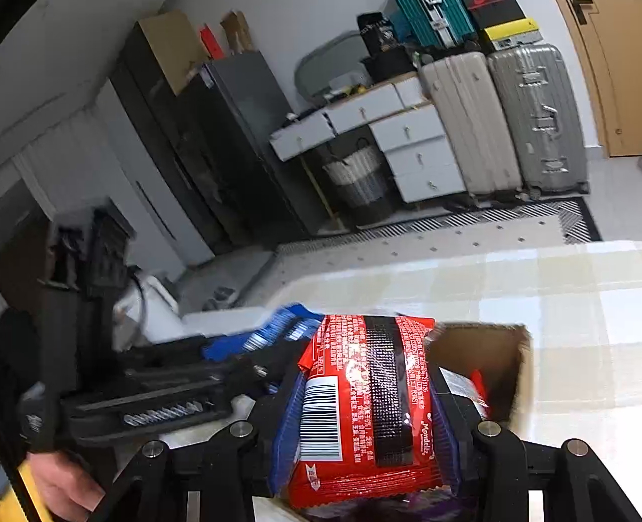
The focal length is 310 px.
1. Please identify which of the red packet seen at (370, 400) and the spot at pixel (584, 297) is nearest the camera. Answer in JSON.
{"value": "red packet seen at (370, 400)"}
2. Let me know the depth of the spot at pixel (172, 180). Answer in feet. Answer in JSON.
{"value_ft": 8.5}
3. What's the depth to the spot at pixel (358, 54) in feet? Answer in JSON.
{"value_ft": 5.2}
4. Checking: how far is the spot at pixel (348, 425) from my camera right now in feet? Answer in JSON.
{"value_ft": 0.3}
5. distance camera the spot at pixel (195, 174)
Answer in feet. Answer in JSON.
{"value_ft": 7.9}
